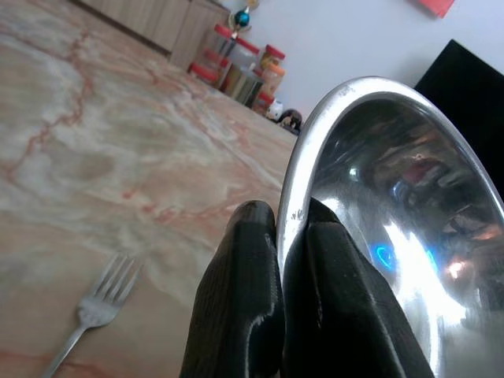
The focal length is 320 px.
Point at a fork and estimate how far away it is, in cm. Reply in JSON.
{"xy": [94, 312], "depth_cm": 19.0}
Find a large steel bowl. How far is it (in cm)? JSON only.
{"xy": [394, 213], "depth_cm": 17.1}
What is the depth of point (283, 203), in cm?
8.0
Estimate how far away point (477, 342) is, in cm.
15.9
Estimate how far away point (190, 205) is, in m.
0.341
